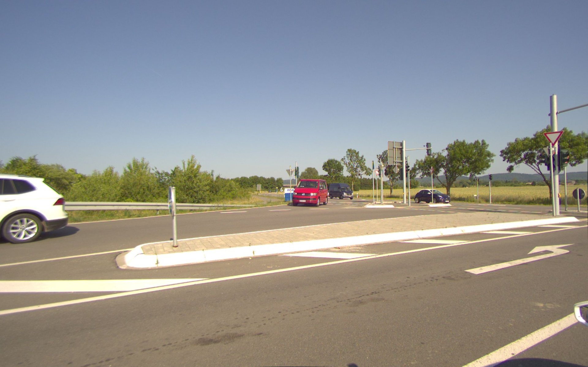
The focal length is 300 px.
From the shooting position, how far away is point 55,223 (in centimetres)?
783

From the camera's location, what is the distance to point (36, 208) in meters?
7.45

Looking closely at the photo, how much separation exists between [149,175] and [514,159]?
46991mm

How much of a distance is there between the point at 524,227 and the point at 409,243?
18.2 feet

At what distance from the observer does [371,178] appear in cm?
2280

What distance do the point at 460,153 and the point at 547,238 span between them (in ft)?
141

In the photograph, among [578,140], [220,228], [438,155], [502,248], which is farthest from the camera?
[438,155]

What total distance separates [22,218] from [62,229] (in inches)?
34.1

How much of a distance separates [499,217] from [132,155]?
35.6 meters

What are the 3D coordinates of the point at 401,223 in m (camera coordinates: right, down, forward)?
(3.45, 1.19, 9.93)

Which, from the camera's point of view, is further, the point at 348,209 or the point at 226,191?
the point at 226,191

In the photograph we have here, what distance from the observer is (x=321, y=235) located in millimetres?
7598

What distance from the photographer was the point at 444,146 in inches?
2094

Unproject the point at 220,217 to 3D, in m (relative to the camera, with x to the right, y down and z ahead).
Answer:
(-3.11, 1.24, 12.37)

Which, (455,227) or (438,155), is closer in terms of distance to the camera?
(455,227)

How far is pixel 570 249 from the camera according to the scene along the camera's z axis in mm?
6929

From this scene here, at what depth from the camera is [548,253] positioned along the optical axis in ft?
21.4

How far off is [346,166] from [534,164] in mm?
40322

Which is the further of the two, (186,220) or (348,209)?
(348,209)

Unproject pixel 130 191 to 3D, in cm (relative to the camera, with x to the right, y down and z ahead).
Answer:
(-1681, 60, 3055)

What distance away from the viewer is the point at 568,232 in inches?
358

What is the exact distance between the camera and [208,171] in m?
45.7

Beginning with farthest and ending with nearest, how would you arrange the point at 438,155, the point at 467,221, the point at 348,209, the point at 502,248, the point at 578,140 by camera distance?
the point at 438,155 > the point at 578,140 > the point at 348,209 > the point at 467,221 > the point at 502,248
